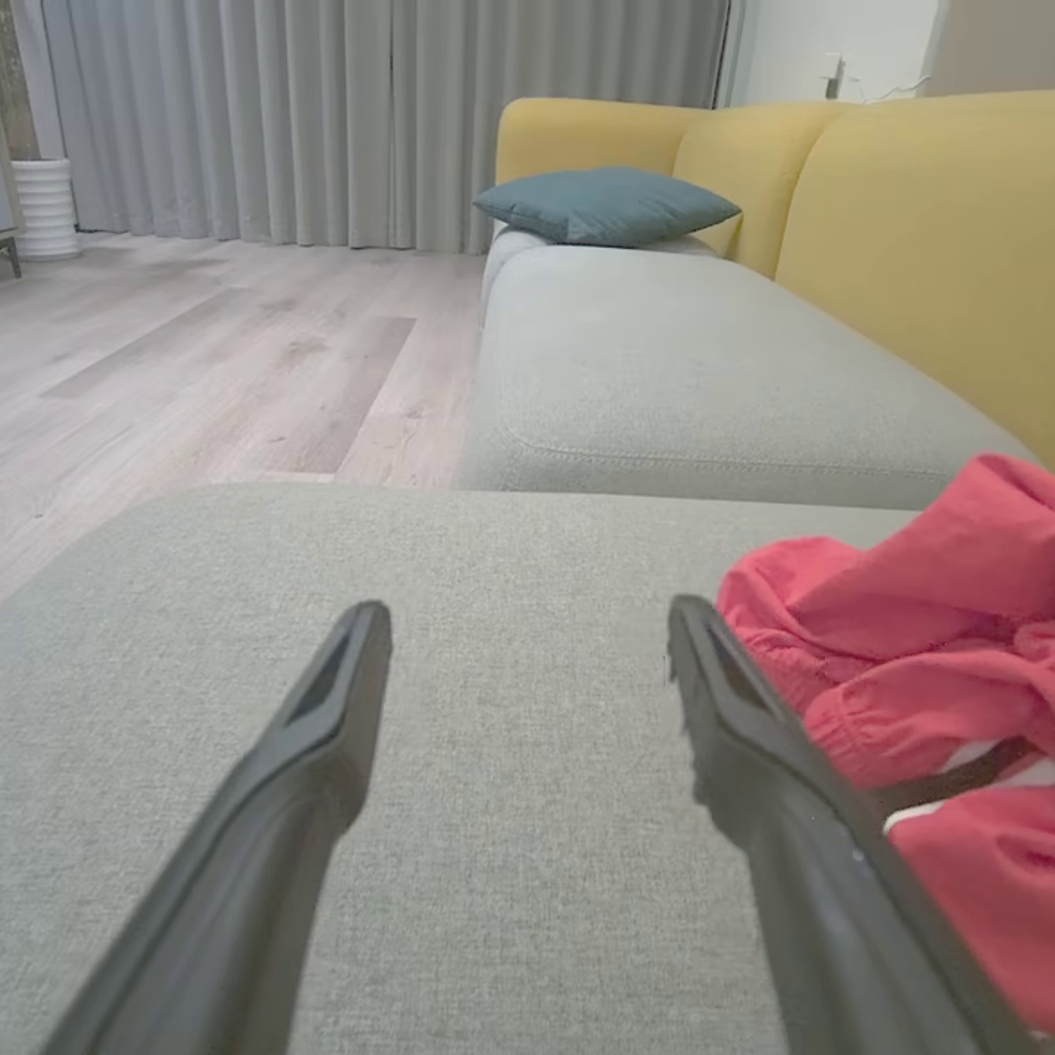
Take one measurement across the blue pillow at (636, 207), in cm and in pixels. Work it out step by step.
True size ~ 62.7 cm
Opposite edges: (478, 207), (737, 207)
Size in pixels = 737 - 478 = 259 px
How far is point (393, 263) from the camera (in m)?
3.188
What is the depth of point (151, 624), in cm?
32.9
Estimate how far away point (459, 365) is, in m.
1.931
